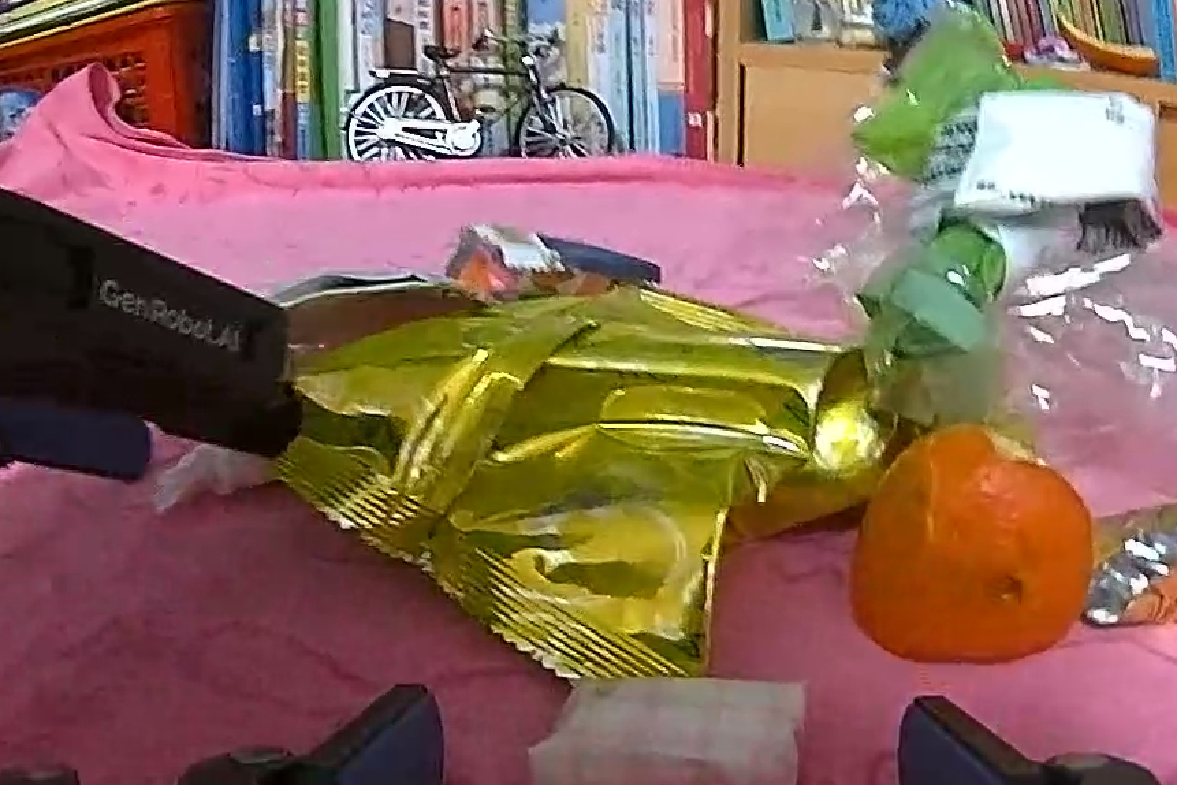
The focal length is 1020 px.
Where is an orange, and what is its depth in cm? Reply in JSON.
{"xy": [972, 547], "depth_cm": 18.7}
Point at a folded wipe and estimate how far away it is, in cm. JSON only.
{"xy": [671, 746], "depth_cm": 16.6}
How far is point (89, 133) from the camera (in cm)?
60.0
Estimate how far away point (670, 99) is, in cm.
62.3
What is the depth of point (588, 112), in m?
0.641
